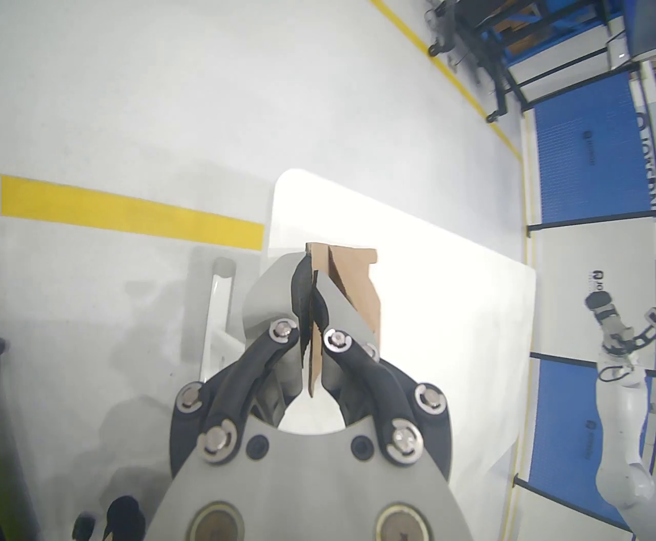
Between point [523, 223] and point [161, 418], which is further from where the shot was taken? point [523, 223]
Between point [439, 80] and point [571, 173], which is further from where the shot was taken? point [571, 173]
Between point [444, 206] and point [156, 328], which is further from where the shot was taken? point [444, 206]
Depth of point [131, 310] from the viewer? 0.67 m
